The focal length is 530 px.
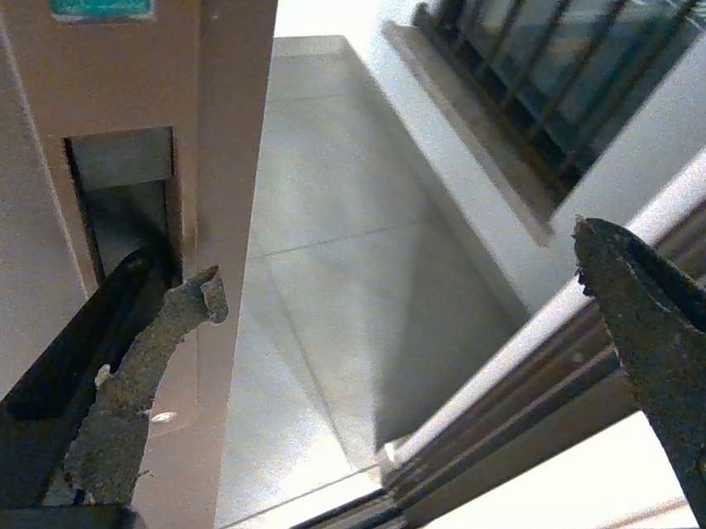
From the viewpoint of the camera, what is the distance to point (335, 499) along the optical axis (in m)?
1.114

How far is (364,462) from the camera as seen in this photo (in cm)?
115.9

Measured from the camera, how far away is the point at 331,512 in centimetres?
109.9

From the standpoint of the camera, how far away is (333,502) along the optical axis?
1111 millimetres

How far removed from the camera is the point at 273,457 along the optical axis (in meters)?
1.118

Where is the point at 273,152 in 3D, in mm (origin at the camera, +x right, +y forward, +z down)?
(-229, 1527, -324)

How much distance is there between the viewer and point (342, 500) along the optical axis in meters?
1.116

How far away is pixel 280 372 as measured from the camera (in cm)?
121.1

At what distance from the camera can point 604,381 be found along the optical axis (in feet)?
1.824
